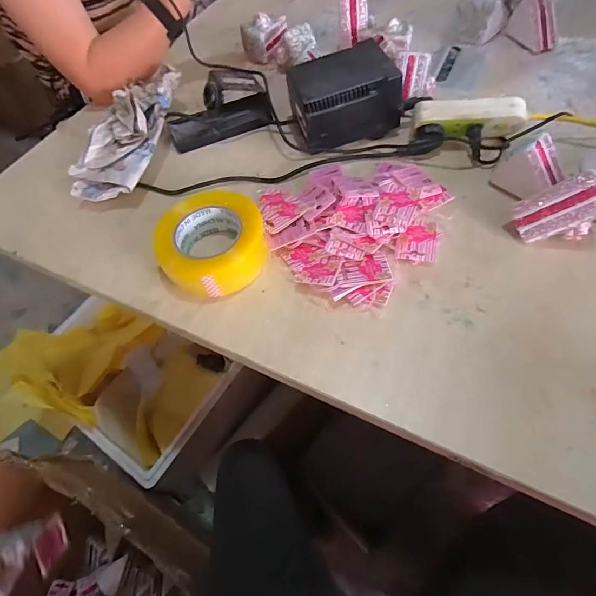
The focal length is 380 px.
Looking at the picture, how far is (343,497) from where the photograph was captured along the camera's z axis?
2.650 ft

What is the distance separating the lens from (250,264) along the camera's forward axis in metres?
0.463

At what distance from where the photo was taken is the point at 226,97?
2.023 feet

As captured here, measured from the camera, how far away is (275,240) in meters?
0.476

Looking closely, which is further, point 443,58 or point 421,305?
point 443,58

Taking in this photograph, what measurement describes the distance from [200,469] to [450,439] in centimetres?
78.7

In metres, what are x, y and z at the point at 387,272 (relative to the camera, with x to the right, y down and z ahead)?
(0.100, -0.028, 0.422)

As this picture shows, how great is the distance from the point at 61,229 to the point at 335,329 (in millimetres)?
437

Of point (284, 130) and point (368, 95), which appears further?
point (284, 130)

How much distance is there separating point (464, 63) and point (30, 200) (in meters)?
0.784

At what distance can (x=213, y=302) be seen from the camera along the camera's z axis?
0.451 metres

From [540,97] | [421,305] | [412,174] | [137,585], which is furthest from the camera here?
[137,585]

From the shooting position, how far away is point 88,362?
1.019 m

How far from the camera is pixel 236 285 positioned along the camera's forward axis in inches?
18.06

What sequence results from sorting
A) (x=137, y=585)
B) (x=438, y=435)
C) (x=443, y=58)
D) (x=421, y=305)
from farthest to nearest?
(x=137, y=585) → (x=443, y=58) → (x=421, y=305) → (x=438, y=435)

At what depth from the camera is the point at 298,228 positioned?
474 mm

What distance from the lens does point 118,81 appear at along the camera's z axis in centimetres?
69.0

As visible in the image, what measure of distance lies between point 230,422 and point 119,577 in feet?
1.324

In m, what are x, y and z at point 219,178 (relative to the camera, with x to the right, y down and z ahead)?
(-0.115, -0.177, 0.556)

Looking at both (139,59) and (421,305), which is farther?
(139,59)

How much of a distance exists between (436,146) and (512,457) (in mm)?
405

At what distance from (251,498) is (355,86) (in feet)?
2.285

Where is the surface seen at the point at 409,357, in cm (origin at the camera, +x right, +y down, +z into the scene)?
(11.5, 6.1, 39.0)
